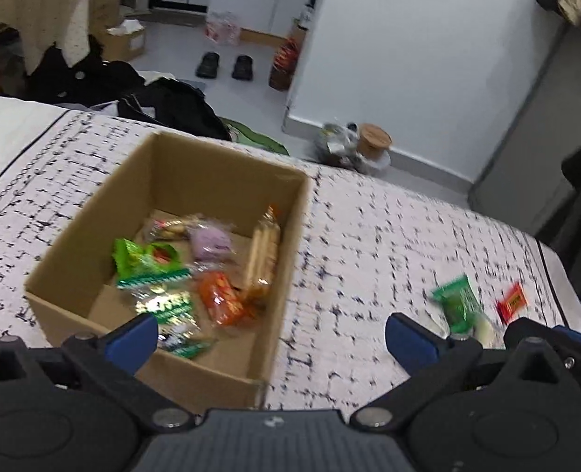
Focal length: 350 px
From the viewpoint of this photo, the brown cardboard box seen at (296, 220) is 268 mm away.
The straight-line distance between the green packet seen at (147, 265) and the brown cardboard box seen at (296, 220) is 131 mm.
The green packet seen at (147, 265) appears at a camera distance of 276 mm.
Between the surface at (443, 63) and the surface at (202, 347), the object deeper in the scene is the surface at (443, 63).
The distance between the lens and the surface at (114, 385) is 66 mm.
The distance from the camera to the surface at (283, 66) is 1589 mm.
